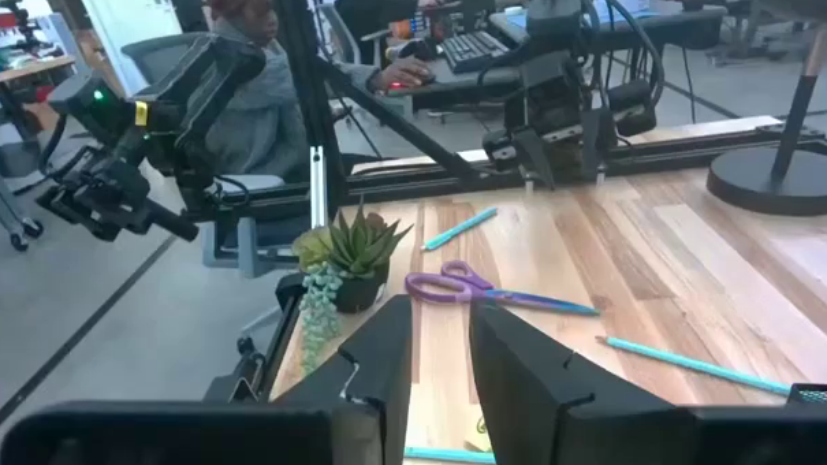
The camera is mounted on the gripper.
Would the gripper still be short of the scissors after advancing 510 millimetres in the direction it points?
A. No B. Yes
A

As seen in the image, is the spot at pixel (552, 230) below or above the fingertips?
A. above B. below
A

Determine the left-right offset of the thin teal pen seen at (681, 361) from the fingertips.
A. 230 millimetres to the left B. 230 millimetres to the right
B

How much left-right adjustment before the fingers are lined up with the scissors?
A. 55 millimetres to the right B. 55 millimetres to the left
A

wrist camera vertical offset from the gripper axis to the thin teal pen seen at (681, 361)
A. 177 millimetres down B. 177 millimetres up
A

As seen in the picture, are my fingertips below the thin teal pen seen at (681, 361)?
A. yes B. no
B

